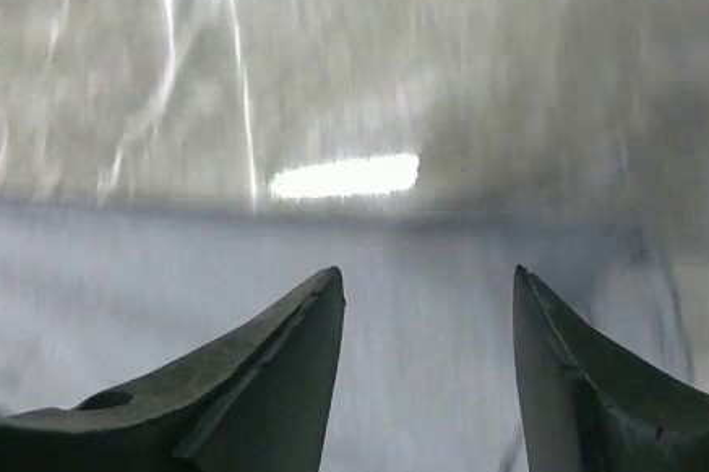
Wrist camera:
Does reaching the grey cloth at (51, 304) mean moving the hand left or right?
Left.
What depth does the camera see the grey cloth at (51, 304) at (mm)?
234 millimetres.
